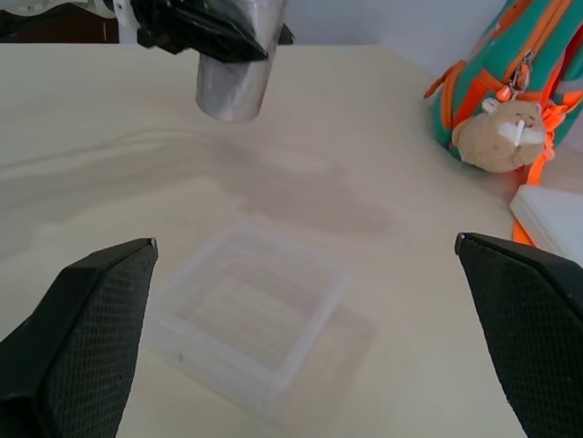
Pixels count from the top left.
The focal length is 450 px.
Q: What's the box's width?
A: 4.3 inches
Q: If I'm looking through this camera, how far away is the box?
A: 11.8 inches
